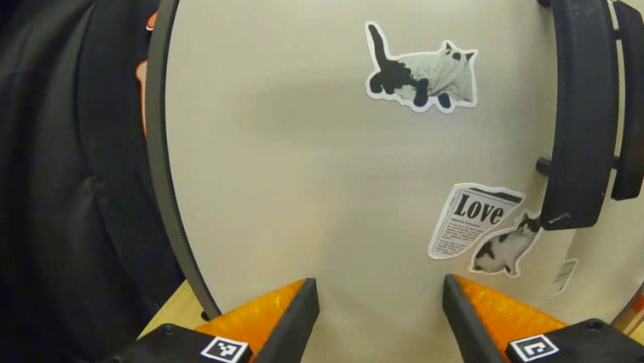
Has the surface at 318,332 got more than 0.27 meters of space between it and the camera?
No

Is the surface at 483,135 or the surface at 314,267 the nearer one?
Between the surface at 483,135 and the surface at 314,267, the one more in the foreground is the surface at 483,135.

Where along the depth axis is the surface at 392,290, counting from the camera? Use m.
From the lens, the surface at 392,290 is about 0.152 meters away.

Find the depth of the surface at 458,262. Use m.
Along the camera's viewing axis, the surface at 458,262 is 0.139 meters out.

